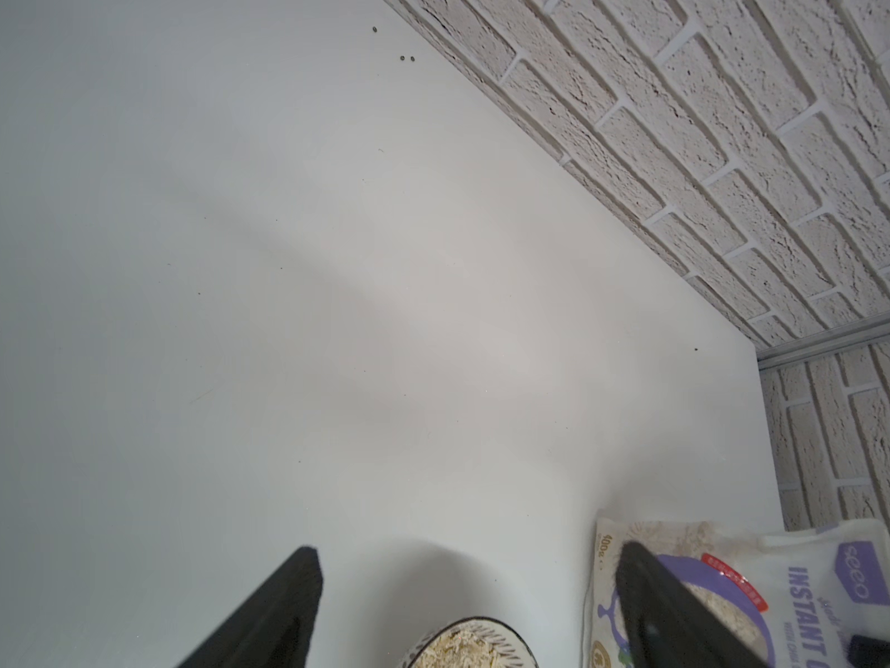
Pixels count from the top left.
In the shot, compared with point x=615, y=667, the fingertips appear higher.
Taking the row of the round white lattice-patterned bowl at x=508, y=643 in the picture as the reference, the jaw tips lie above it.
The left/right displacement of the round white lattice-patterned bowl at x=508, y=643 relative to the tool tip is 2.2 centimeters to the right.
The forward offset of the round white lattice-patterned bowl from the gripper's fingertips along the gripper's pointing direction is 6.7 centimeters.
